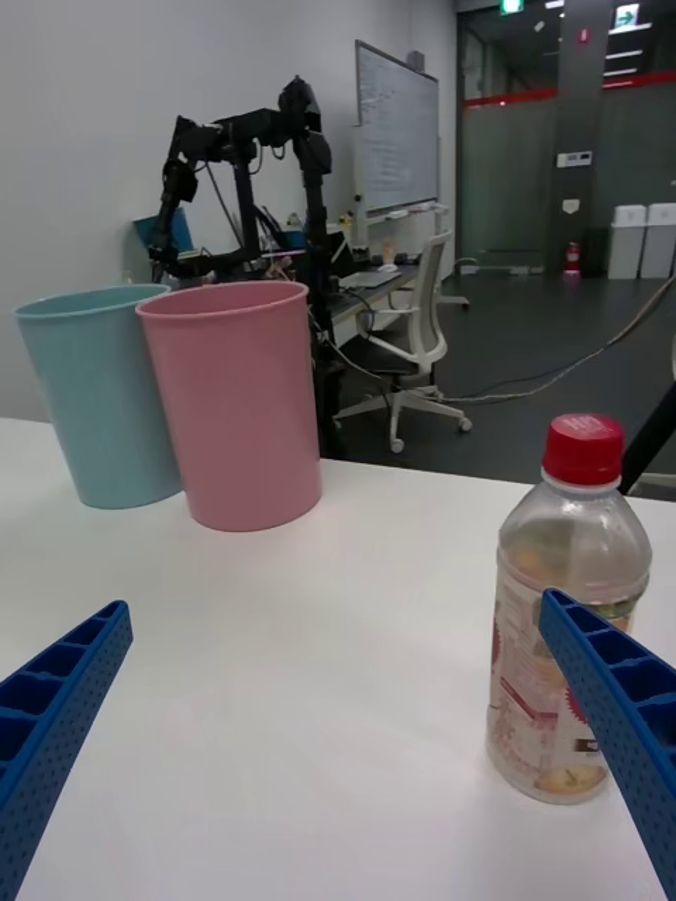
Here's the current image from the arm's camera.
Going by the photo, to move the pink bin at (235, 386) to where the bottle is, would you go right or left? right
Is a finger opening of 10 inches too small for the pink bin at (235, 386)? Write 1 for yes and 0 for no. 0
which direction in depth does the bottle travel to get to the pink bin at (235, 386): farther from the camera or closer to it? farther
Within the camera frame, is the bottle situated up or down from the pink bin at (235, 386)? down
